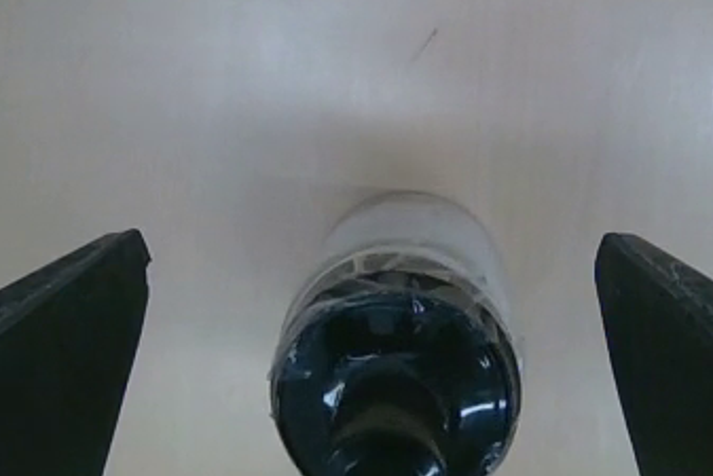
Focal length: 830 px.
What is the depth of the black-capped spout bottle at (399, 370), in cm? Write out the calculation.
Actual size ≈ 5.6 cm
Opposite edges: (271, 370), (519, 370)
Size in the image = 519 - 271 = 248 px
Depth = focal length * actual size / size in the image = 830 * 5.6 / 248 = 18.7 cm
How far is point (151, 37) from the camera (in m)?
0.289
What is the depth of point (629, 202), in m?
0.288
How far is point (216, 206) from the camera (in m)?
0.294
